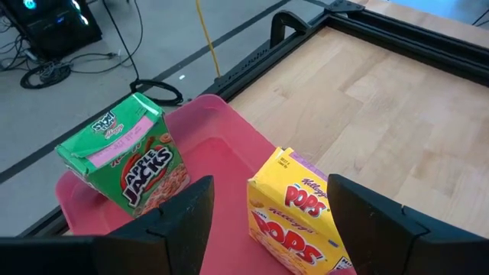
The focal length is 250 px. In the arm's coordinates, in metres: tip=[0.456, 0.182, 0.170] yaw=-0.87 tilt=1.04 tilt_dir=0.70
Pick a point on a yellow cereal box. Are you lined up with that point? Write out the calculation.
Yellow cereal box: at (293, 228)
Where the gripper would land, going straight down: (256, 271)
Offset right in the image ≈ 0.022 m
Offset up in the image ≈ 0.008 m
Image right, in the arm's axes = (cos(yaw), sin(yaw)) = (cos(-0.87), sin(-0.87)) = (0.645, -0.764)
Image up, in the arm's axes = (-sin(yaw), cos(yaw)) = (0.764, 0.645)
Move = offset right × image right + offset up × image up = 0.022 × (0.645, -0.764) + 0.008 × (0.764, 0.645) = (0.020, -0.012) m
Target = tip + move = (0.456, 0.182) + (0.020, -0.012) = (0.476, 0.170) m
Length of the move = √(0.020² + (-0.012)²) = 0.023 m
Lined up (within 0.02 m)? 0.023 ≥ 0.02, so no
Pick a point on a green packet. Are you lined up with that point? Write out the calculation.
Green packet: at (121, 155)
Where the gripper would land, going straight down: (256, 271)
Offset right in the image ≈ -0.108 m
Offset up in the image ≈ 0.057 m
Image right, in the arm's axes = (cos(yaw), sin(yaw)) = (cos(-0.87), sin(-0.87)) = (0.645, -0.764)
Image up, in the arm's axes = (-sin(yaw), cos(yaw)) = (0.764, 0.645)
Move = offset right × image right + offset up × image up = -0.108 × (0.645, -0.764) + 0.057 × (0.764, 0.645) = (-0.026, 0.119) m
Target = tip + move = (0.456, 0.182) + (-0.026, 0.119) = (0.430, 0.301) m
Length of the move = √((-0.026)² + 0.119²) = 0.122 m
Lined up (within 0.02 m)? 0.122 ≥ 0.02, so no
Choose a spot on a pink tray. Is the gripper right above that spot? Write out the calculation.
Pink tray: at (225, 150)
Where the gripper would land, going straight down: (256, 271)
Offset right in the image ≈ -0.038 m
Offset up in the image ≈ 0.139 m
Image right, in the arm's axes = (cos(yaw), sin(yaw)) = (cos(-0.87), sin(-0.87)) = (0.645, -0.764)
Image up, in the arm's axes = (-sin(yaw), cos(yaw)) = (0.764, 0.645)
Move = offset right × image right + offset up × image up = -0.038 × (0.645, -0.764) + 0.139 × (0.764, 0.645) = (0.082, 0.119) m
Target = tip + move = (0.456, 0.182) + (0.082, 0.119) = (0.538, 0.301) m
Length of the move = √(0.082² + 0.119²) = 0.145 m
Lined up (within 0.02 m)? 0.145 ≥ 0.02, so no
